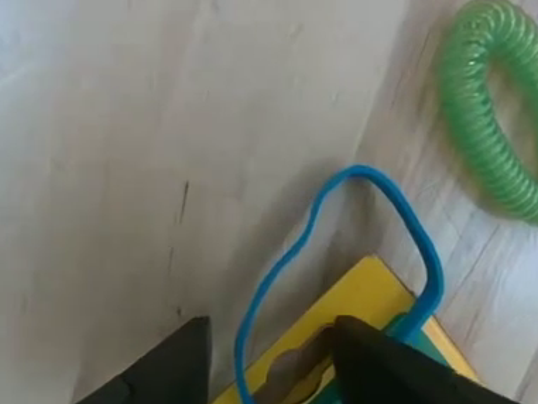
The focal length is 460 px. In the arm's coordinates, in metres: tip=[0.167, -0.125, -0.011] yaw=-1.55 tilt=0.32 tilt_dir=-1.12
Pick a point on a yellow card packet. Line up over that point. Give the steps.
Yellow card packet: pixel (379, 287)
Where the gripper would land: (276, 336)
Gap right in the image ≈ 0.021 m
Gap up in the image ≈ 0.014 m
Image right, in the arm's axes = (cos(yaw), sin(yaw)) = (cos(-1.55), sin(-1.55)) = (0.021, -1.000)
Image up, in the arm's axes = (-sin(yaw), cos(yaw)) = (1.000, 0.021)
Move = gap right · image right + gap up · image up = 0.021 · (0.021, -1.000) + 0.014 · (1.000, 0.021) = (0.014, -0.021) m
Target = tip + move = (0.167, -0.125) + (0.014, -0.021) = (0.181, -0.146) m
Distance to move = √(0.014² + (-0.021)²) = 0.025 m
Lined up already (within 0.02 m)? 0.025 ≥ 0.02, so no
